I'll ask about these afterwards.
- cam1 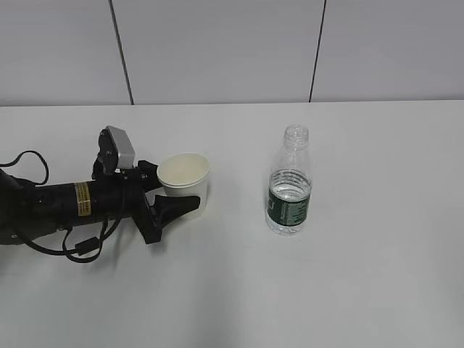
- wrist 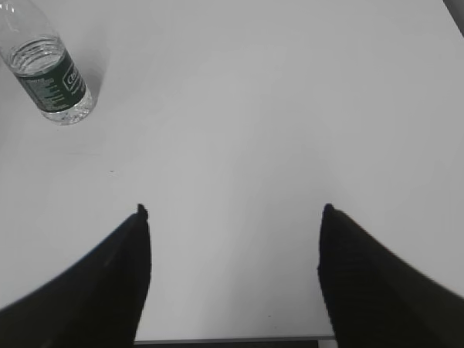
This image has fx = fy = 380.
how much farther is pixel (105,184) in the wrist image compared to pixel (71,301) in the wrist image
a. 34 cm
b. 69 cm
a
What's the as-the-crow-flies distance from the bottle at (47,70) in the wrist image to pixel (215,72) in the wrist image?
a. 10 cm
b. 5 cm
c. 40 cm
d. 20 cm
d
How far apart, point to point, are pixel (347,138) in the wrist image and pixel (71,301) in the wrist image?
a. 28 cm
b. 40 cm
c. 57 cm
b
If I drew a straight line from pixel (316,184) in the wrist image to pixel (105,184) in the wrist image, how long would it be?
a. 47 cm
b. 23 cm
b
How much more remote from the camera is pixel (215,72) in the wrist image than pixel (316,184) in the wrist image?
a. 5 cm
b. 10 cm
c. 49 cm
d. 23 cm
b
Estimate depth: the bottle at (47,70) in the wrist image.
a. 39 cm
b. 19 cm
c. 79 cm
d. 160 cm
a
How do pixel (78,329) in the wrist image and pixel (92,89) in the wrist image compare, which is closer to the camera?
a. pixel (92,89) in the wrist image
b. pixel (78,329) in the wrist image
b
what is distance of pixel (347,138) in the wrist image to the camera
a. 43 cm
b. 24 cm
a
